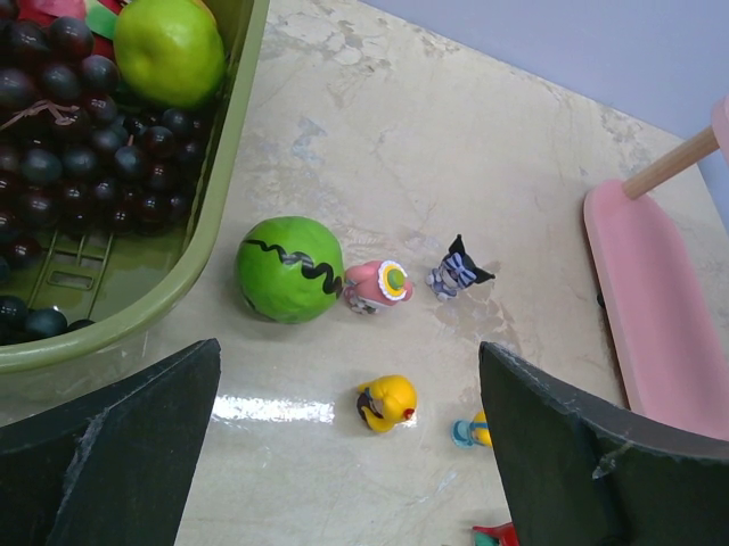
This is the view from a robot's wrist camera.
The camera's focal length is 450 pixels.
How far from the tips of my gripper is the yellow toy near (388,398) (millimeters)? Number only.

180

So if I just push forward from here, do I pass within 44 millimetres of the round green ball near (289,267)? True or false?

False

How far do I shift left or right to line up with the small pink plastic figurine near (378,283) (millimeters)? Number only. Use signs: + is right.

+15

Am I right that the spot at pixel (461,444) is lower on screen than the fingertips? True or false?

True

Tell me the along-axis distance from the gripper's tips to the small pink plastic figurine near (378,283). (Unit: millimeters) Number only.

147

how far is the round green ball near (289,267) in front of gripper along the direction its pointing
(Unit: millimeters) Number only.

123

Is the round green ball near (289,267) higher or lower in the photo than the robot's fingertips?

Higher

